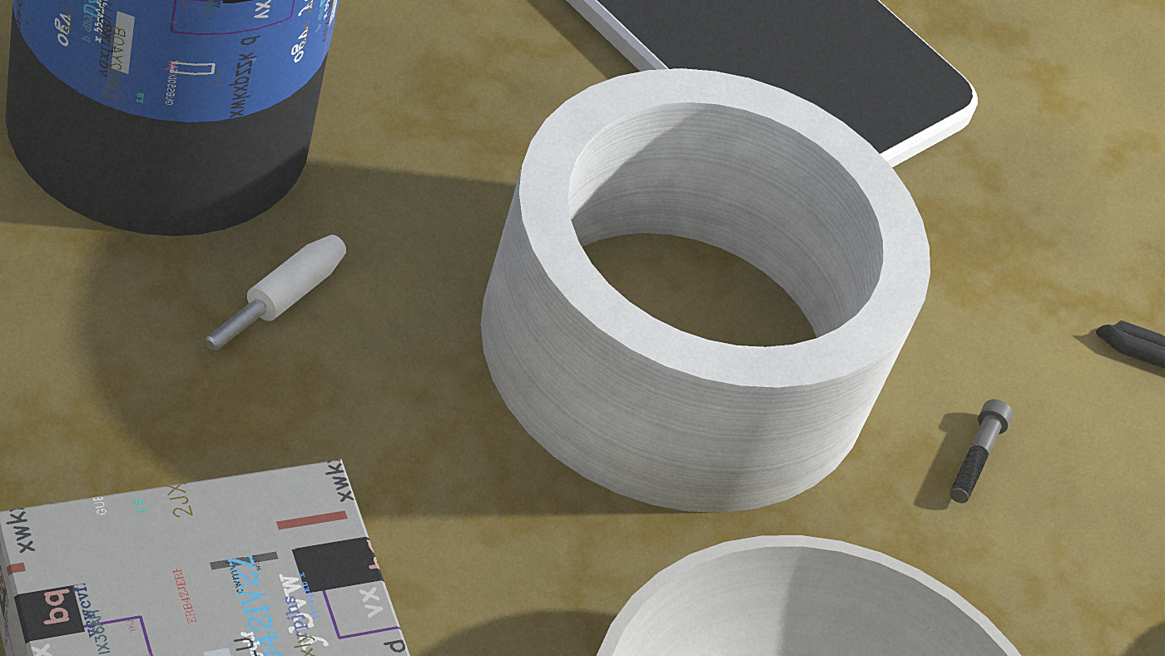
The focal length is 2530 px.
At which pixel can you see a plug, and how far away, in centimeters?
(283, 287), 60.0 centimeters

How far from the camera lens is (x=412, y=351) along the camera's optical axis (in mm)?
607

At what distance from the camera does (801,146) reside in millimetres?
617

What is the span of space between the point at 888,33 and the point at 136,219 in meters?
0.223

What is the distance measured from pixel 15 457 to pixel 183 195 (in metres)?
0.079

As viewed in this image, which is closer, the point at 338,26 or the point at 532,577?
the point at 532,577

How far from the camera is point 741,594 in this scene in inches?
22.16

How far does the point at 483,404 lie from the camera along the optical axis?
0.602 m

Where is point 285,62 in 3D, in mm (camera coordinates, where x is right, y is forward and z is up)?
(-68, 585, 61)

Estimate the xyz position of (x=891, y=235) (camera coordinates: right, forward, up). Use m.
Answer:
(0.073, 0.599, 0.022)

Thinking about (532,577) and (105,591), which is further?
(532,577)

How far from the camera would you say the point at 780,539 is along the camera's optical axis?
1.844ft

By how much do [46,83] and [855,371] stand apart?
0.199 meters

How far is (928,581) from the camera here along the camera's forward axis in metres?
0.564

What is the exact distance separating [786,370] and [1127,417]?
123mm

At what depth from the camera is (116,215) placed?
1.996 feet

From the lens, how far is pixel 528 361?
587mm

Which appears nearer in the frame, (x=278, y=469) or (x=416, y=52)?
(x=278, y=469)
